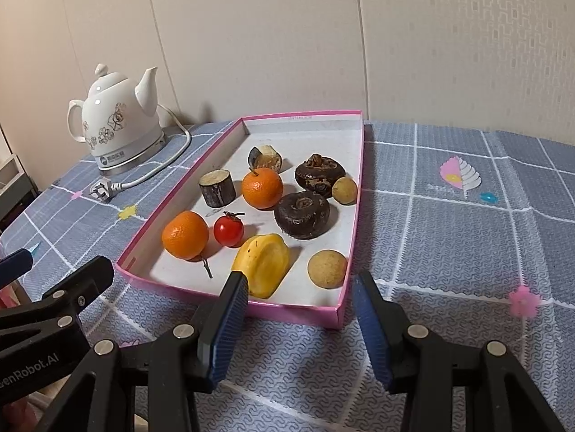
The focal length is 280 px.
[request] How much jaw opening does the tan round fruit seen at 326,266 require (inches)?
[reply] About 1.0 in.
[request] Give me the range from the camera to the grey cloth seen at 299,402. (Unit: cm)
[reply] About 12.8 cm.
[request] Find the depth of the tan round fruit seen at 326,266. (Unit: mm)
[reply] About 179 mm.
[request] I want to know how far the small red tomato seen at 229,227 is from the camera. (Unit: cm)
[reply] About 22.5 cm.
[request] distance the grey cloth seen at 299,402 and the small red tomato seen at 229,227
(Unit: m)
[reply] About 0.146 m.
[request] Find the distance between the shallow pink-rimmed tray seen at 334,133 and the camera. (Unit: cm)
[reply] About 38.3 cm.
